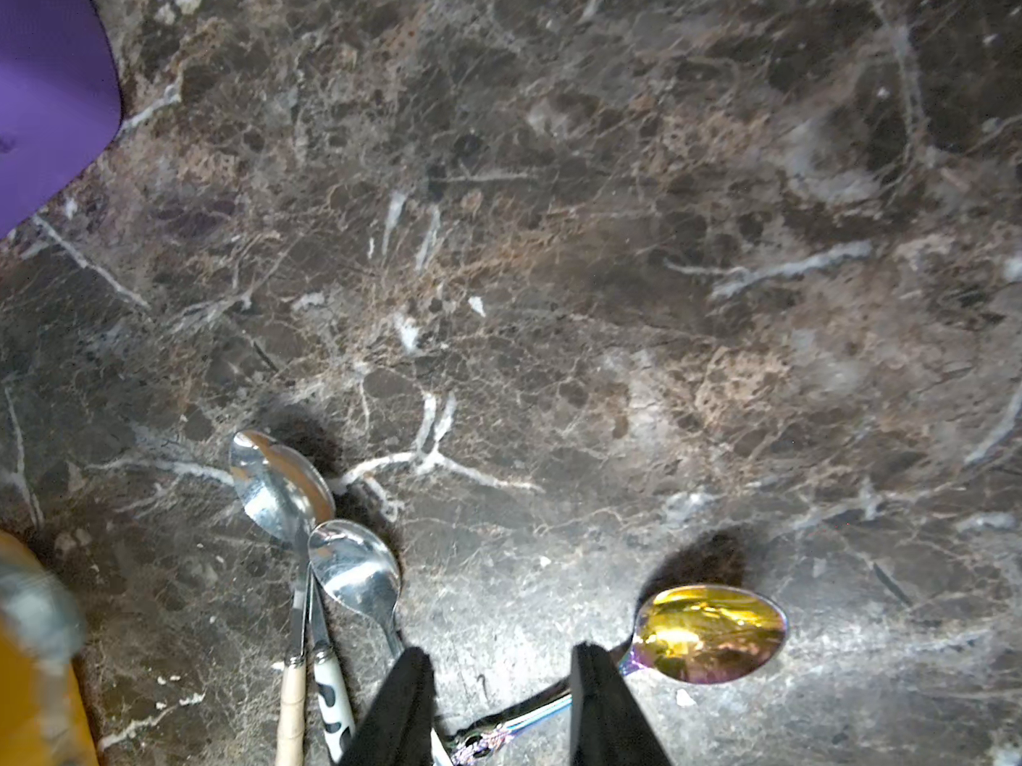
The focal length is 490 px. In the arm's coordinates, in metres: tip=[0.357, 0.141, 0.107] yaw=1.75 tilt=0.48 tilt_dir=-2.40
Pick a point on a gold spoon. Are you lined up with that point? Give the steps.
Gold spoon: pixel (711, 633)
Spot straight below the gripper: (564, 513)
Error right in the picture ≈ 0.051 m
Error up in the picture ≈ -0.029 m
Picture right, in the arm's axes = (cos(yaw), sin(yaw)) = (cos(1.75), sin(1.75)) = (-0.178, 0.984)
Picture up, in the arm's axes = (-sin(yaw), cos(yaw)) = (-0.984, -0.178)
Move = error right * picture right + error up * picture up = 0.051 * (-0.178, 0.984) + (-0.029) * (-0.984, -0.178) = (0.019, 0.055) m
Goal = tip + move = (0.357, 0.141) + (0.019, 0.055) = (0.376, 0.196) m
Distance to move = sqrt(0.019^2 + 0.055^2) = 0.058 m
Lined up (within 0.02 m)? 0.058 >= 0.02, so no
